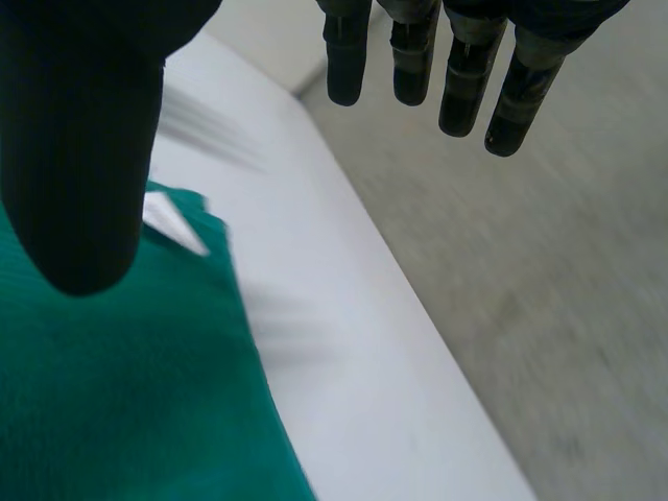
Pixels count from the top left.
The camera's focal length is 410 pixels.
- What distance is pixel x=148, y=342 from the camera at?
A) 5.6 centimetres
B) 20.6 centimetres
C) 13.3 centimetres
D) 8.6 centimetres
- B
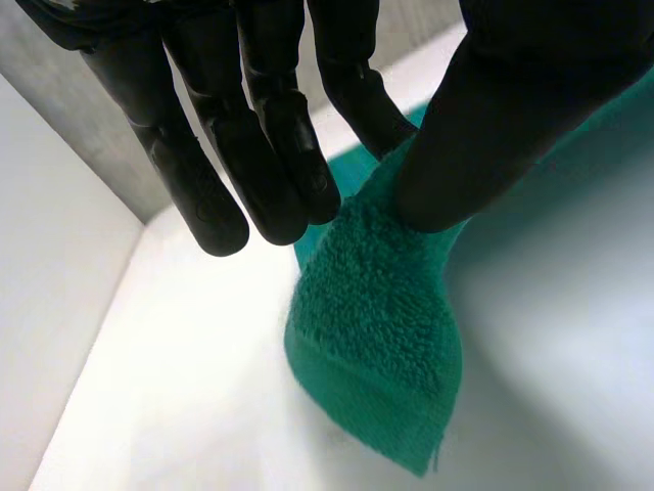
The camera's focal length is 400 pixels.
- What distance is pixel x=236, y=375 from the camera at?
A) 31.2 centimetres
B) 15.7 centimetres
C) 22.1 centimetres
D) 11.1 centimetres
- A
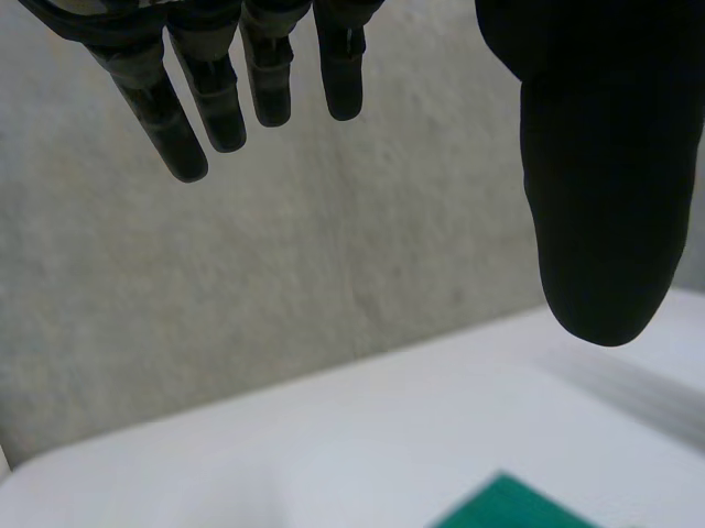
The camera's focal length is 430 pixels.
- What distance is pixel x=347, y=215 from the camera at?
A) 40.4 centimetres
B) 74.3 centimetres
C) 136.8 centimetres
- B
